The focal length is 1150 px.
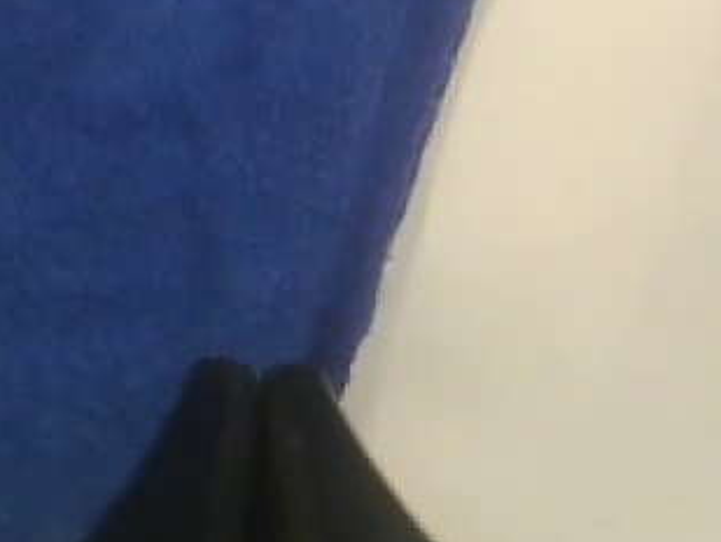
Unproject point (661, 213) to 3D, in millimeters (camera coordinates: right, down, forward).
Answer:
(36, -7, 144)

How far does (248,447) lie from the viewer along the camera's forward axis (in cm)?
9.8

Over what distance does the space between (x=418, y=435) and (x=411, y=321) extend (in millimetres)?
15

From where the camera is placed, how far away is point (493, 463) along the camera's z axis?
0.15 m

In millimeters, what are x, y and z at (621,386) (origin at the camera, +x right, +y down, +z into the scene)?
(32, 14, 149)

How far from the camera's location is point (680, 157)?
0.14 meters

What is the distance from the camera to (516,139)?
14.2 cm

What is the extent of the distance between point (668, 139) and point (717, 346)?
2.6cm

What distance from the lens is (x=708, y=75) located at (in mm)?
140

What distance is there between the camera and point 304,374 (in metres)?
0.11

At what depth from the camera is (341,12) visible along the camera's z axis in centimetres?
14.1

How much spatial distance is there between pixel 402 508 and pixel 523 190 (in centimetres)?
6.1

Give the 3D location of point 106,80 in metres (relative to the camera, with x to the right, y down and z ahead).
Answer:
(-0.032, -0.024, 0.143)

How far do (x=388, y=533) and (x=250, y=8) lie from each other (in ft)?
0.25

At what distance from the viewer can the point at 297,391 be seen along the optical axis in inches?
4.30

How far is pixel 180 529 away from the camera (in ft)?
0.28

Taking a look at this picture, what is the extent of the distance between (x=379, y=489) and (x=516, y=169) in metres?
0.06
